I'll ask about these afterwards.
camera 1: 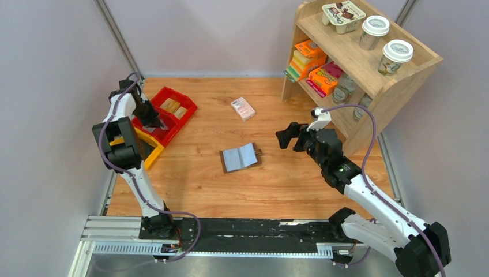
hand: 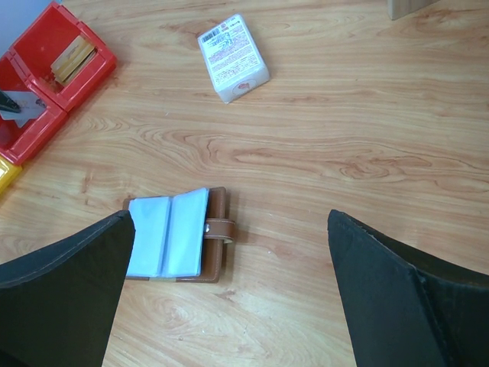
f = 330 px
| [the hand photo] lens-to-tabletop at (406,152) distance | 328 mm |
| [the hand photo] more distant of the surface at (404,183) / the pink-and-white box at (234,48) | The pink-and-white box at (234,48) |
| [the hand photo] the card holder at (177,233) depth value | 371 mm |
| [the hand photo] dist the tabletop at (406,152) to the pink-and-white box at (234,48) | 246 mm |
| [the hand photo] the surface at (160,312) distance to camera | 363 mm |
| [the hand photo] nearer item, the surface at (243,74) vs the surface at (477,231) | The surface at (477,231) |
